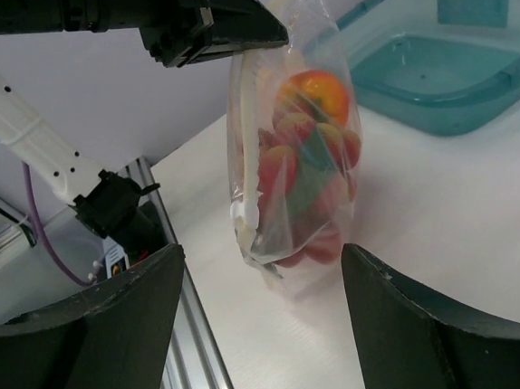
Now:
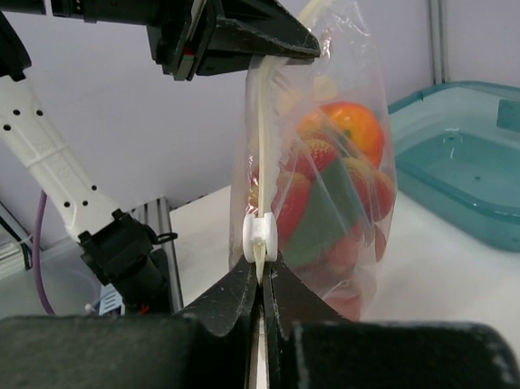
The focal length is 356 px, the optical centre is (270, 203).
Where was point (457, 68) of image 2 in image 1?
out of view
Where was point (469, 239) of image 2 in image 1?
[418, 132]
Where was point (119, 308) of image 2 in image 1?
[122, 258]
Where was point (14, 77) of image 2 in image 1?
moved
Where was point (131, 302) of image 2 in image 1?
[132, 250]
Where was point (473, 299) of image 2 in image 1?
[422, 182]
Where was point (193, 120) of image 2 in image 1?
[152, 75]
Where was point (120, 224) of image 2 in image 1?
[107, 183]
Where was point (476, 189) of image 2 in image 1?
[422, 87]
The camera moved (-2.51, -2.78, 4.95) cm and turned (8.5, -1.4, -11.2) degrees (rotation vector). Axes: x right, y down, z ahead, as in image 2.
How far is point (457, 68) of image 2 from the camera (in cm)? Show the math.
Same point in image 1: out of view, so can't triangulate
Depth by eye ~ 80.4 cm
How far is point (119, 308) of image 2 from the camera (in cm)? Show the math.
Same point in image 1: (122, 258)
Lens distortion: small
Corrected for the turn = (122, 258) rotated by (-8.5, 1.4, 11.2) degrees = (115, 282)
Parallax in y = 282 - 308 = -26 px
Pixels from centre = 282 - 203 = 79 px
Depth = (focal length * move down - pixels from centre * move ahead) / parallax = (356 * (-2.78) - 79 * 4.95) / (-26) = (-989.68 - 391.05) / (-26) = -1380.73 / (-26) = 53.1 cm
